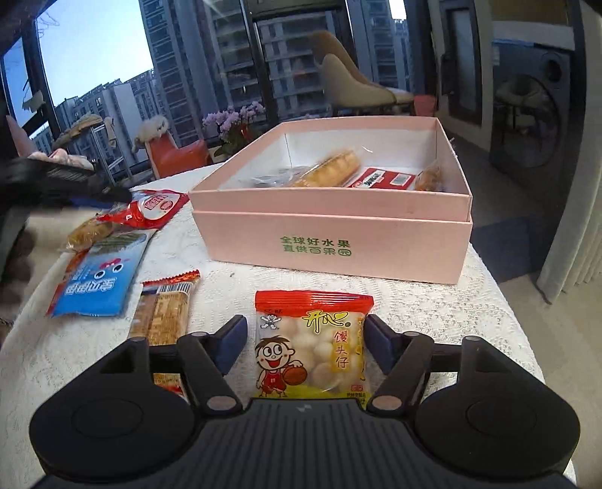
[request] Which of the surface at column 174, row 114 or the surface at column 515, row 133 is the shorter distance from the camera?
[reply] The surface at column 515, row 133
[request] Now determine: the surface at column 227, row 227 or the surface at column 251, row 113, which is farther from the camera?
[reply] The surface at column 251, row 113
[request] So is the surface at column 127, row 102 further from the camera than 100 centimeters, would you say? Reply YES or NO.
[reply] YES
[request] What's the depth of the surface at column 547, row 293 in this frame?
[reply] Roughly 67.2 centimeters
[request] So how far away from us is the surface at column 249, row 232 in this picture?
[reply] Roughly 20.3 centimeters
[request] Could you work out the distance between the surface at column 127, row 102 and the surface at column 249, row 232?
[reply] Roughly 264.0 centimeters
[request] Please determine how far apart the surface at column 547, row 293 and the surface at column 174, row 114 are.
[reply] Roughly 269.8 centimeters
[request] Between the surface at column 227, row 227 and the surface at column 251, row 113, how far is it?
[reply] Roughly 174.8 centimeters
